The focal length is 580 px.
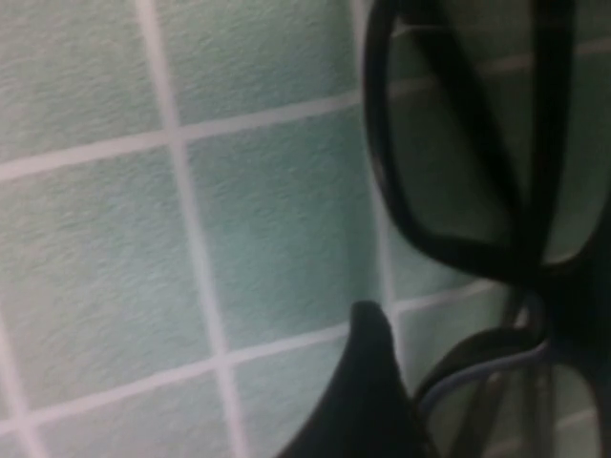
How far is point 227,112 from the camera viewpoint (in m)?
0.114

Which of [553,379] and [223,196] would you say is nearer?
[223,196]

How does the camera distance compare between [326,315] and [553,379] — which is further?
[553,379]

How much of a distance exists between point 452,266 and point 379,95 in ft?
0.143

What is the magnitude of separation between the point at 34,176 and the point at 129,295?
29mm

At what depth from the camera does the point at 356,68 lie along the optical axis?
4.66 inches

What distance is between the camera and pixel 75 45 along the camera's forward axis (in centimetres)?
10.4

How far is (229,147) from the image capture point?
0.379 feet

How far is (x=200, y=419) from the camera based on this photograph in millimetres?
129

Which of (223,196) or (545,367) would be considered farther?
(545,367)

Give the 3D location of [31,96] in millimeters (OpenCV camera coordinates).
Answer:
(-49, -26, 104)

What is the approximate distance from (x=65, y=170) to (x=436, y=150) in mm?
76

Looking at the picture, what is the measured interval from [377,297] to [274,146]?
0.042 meters

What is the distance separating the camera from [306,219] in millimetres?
124

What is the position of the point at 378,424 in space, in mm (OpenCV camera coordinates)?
(9, 23, 73)

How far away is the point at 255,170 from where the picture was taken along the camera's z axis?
0.387ft

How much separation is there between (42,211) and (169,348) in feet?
0.123

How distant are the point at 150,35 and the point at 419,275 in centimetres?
7.7

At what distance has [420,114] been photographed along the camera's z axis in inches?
4.88

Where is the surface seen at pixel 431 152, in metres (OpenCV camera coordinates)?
(0.028, -0.020, 0.127)

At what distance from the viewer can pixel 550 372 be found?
15.0 centimetres
